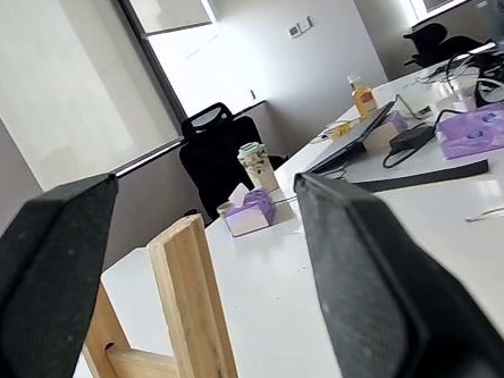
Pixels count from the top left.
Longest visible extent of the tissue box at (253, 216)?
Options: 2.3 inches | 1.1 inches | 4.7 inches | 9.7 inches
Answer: 4.7 inches
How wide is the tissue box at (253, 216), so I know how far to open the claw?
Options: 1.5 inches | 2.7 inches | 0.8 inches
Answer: 2.7 inches
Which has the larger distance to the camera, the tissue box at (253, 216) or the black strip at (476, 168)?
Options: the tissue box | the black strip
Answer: the tissue box
